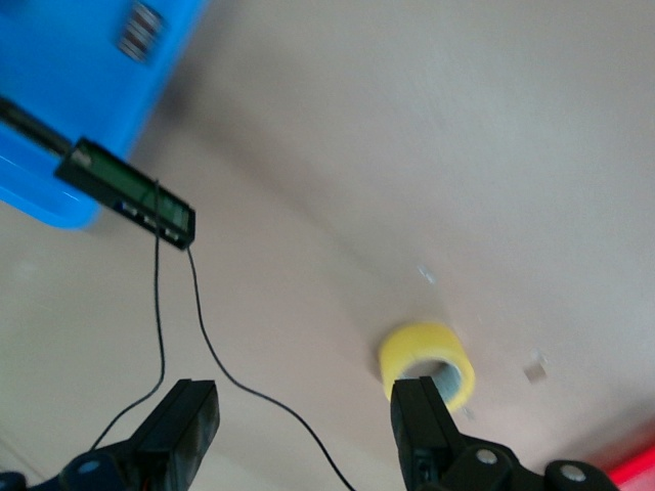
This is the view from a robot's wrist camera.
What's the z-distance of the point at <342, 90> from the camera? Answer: 14.8 inches.
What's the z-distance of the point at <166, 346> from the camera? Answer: 19.9 inches.
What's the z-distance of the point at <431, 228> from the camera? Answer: 17.3 inches.
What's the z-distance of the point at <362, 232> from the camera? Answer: 17.3 inches.
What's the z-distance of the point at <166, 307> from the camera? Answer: 18.9 inches.
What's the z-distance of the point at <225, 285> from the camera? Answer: 18.4 inches.
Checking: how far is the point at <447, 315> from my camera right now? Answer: 19.3 inches.
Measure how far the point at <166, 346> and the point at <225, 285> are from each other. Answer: 4.9 inches.
